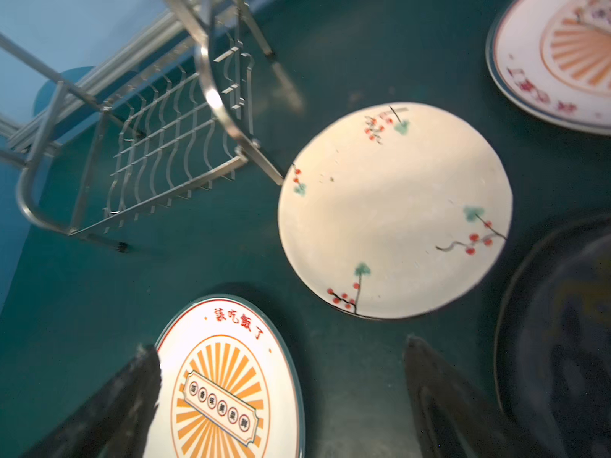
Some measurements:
[request] The dark plate near <567, 333> is to the right of the end effector, true?
[reply] Yes
[request] The dark plate near <567, 333> — depth? In centimeters, please. No need to be exact.
[reply] 17 centimetres
[request] Is the orange-sunburst white plate near <228, 411> to the gripper's left or to its right?
[reply] Left
[request] How much more must the gripper move forward for its fingers to be level with the orange-sunburst white plate near <228, 411>? In centimeters, please. No need to be exact.
[reply] 8 centimetres
